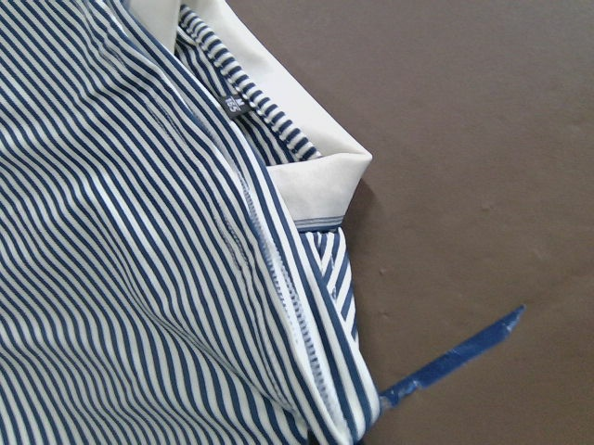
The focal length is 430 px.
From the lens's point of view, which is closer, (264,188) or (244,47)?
(264,188)

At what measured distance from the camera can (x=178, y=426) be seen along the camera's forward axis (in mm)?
259

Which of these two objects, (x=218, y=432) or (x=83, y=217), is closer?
(x=218, y=432)

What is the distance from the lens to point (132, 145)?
0.901 ft

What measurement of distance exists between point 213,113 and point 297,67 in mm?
64

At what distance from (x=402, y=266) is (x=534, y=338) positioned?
84mm

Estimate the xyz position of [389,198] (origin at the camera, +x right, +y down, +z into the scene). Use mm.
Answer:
(56, -14, 262)

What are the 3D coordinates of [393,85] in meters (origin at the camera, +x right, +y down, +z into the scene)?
(0.060, -0.085, 0.269)

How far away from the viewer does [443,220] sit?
258mm

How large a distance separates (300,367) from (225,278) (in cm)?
6.5

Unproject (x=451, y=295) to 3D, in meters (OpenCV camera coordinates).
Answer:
(0.090, 0.044, 0.253)

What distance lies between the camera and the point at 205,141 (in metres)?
0.258

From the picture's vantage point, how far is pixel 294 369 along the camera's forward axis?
22.7cm

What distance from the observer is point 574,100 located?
0.835 feet

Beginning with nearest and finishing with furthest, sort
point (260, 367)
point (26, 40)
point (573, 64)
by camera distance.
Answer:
point (260, 367), point (573, 64), point (26, 40)

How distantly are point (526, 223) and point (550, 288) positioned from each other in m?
0.039

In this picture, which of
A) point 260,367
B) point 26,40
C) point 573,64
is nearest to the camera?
point 260,367

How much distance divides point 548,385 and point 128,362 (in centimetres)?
25.1

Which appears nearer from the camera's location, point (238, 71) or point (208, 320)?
point (208, 320)

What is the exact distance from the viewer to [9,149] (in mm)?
283

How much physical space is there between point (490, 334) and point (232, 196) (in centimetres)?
16.8

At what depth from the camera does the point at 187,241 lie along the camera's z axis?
0.256 m

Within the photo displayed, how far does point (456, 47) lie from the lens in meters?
0.266
